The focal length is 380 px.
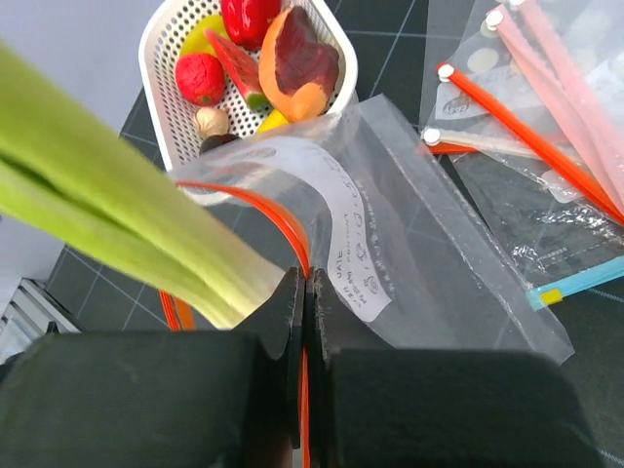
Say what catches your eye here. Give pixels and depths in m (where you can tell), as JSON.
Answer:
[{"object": "watermelon wedge", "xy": [235, 63], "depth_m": 0.460}, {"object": "orange-red zipper strip", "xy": [264, 209]}, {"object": "small red fruit", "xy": [197, 79], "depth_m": 0.497}]

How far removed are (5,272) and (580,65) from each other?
83.4 centimetres

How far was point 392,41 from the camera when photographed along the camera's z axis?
1.459ft

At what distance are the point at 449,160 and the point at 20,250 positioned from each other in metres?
0.684

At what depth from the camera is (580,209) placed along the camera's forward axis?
0.309 meters

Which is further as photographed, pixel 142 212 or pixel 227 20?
pixel 227 20

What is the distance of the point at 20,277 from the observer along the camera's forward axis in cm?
65.2

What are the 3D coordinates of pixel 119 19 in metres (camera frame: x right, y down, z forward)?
(-0.326, -0.360, 0.633)

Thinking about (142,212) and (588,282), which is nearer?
(142,212)

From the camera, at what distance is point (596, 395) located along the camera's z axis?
0.278m

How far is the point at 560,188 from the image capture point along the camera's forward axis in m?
0.319

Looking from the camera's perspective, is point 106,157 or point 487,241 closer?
point 106,157

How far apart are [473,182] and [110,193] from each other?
0.331 metres

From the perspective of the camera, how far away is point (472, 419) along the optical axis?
1.19 inches

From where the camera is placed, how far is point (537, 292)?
12.10 inches

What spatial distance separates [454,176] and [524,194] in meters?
0.063

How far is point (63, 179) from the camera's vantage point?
9.1cm

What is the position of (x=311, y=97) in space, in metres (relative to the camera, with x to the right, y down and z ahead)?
(-0.002, -0.121, 0.339)
